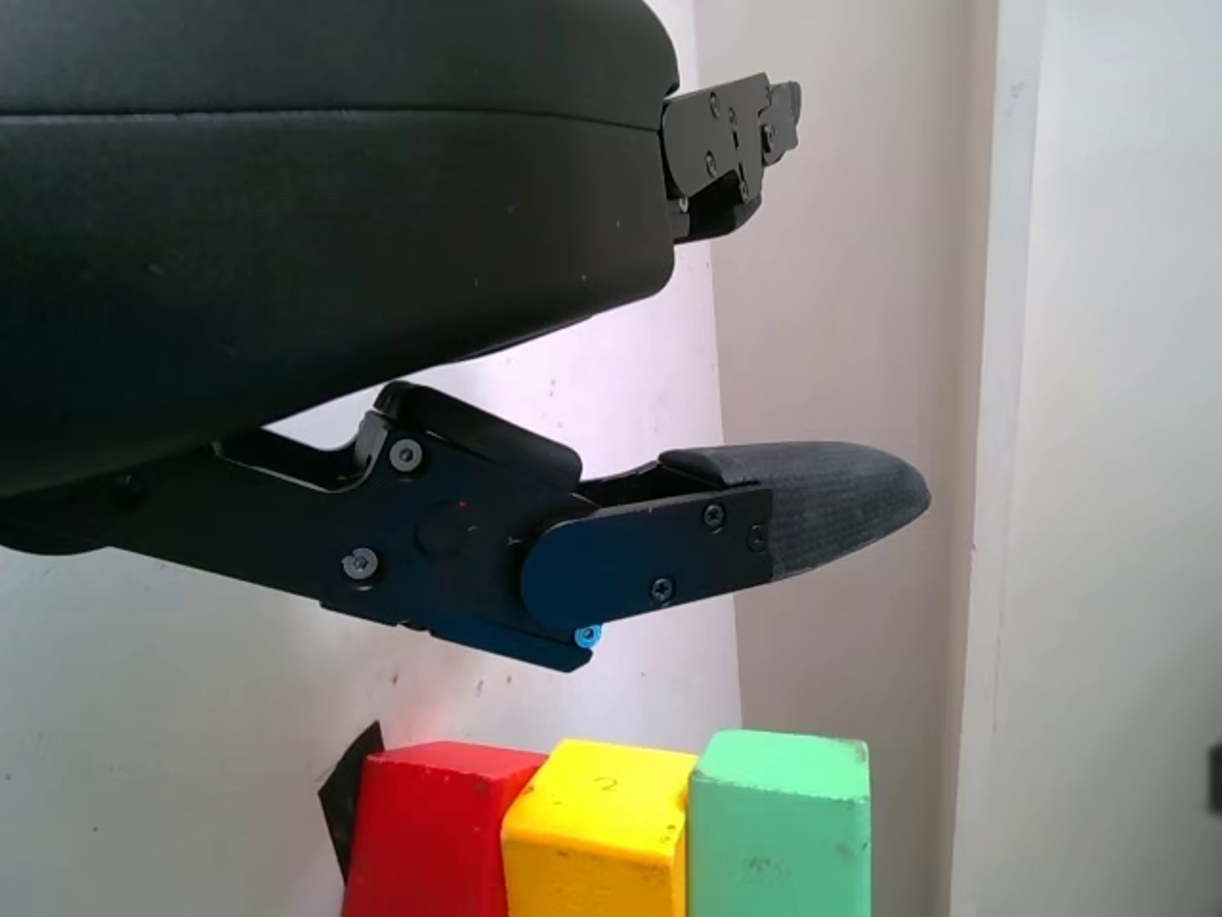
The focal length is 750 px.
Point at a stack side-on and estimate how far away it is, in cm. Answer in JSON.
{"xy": [594, 830], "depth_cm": 18.5}
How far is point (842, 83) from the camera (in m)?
0.50
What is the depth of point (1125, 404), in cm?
64.2
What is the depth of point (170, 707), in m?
0.15
